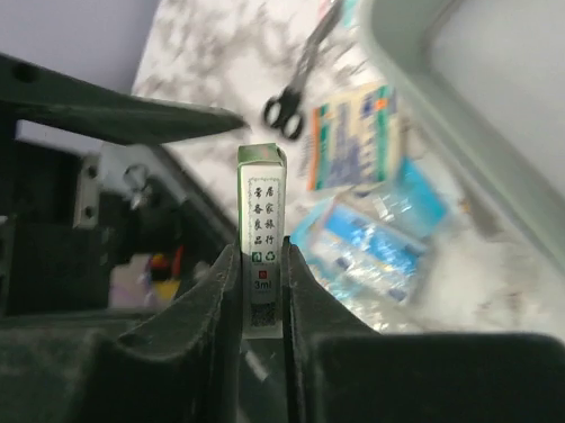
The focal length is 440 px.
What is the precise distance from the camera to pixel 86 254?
0.204 meters

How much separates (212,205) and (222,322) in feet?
1.506

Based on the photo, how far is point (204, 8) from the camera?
22.19 inches

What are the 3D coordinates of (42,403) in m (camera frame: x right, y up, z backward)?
(-0.017, -0.014, -0.031)

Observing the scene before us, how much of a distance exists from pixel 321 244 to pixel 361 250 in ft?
0.134

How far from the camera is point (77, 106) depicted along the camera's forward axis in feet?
0.528

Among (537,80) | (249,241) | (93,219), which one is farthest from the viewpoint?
(537,80)

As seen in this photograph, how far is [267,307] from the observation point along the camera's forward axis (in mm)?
135

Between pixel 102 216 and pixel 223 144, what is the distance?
0.158m

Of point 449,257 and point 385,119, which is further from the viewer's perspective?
point 385,119

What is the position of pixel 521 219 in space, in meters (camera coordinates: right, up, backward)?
(0.115, -0.004, -0.212)

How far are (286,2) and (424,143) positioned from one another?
22.7cm

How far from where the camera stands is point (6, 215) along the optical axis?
17.8cm

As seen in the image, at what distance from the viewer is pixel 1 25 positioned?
1.930 ft

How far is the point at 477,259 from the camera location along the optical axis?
12.09 inches

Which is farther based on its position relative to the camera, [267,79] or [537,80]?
[267,79]

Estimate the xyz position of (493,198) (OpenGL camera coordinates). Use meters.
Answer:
(0.106, 0.007, -0.220)

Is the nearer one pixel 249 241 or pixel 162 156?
pixel 249 241

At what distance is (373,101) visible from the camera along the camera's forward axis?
359 mm

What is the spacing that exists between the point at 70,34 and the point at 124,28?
0.080 meters

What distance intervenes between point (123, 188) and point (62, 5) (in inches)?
10.97

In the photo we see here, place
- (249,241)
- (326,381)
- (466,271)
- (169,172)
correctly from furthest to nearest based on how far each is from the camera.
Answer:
(169,172)
(466,271)
(249,241)
(326,381)

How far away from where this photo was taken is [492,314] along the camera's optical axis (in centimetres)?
29.9
